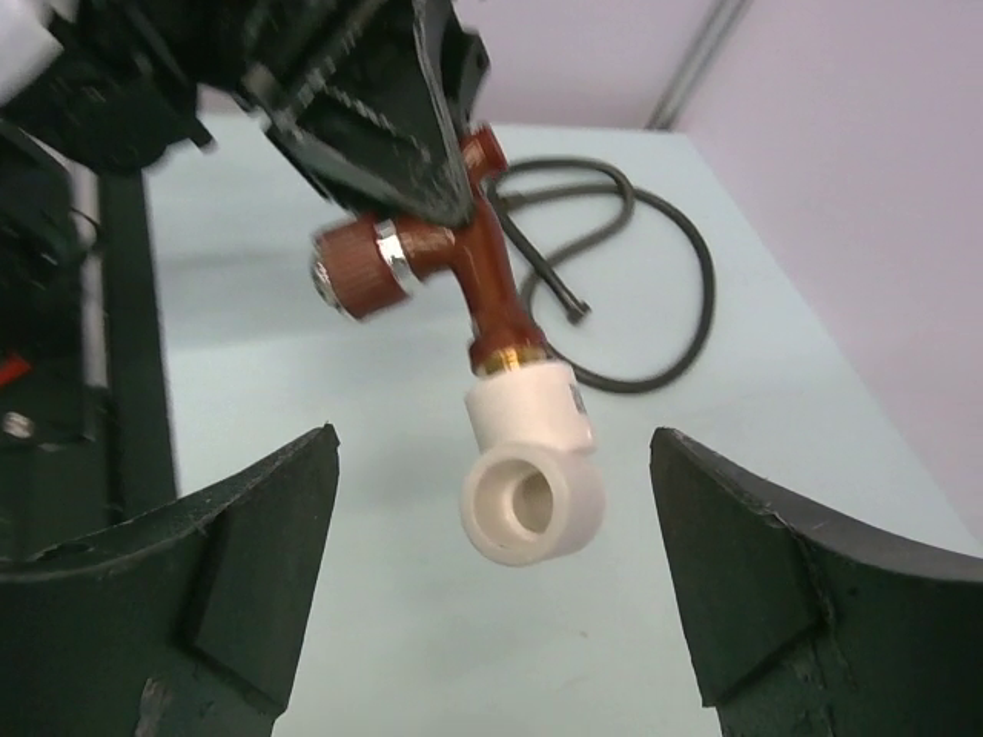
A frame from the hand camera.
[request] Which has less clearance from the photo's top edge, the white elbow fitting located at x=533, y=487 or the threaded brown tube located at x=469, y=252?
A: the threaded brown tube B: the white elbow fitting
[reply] A
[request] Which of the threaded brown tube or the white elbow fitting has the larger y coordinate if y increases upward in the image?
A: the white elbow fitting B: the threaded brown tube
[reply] B
